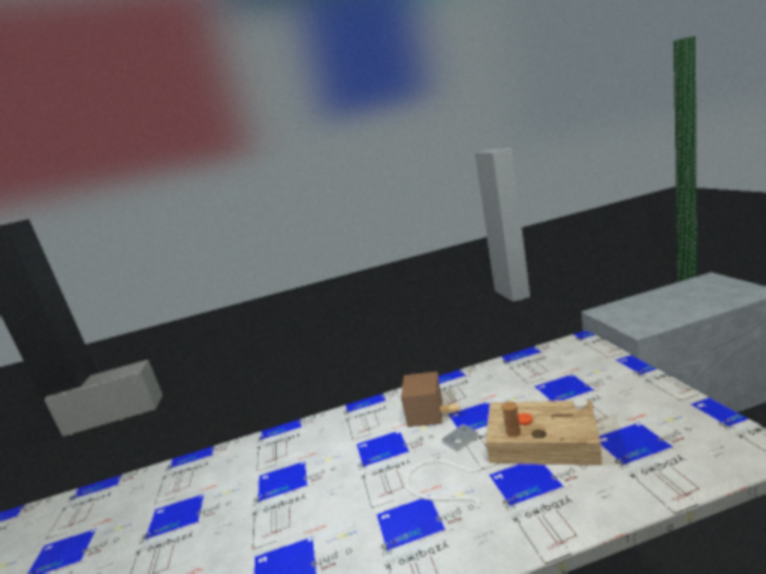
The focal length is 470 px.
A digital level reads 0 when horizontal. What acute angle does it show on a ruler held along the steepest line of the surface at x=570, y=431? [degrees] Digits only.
0
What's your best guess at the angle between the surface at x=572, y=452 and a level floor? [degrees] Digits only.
90
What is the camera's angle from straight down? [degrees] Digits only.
72
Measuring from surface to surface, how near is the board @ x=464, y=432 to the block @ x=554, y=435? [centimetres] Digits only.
3
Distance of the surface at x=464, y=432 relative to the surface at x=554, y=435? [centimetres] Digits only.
19
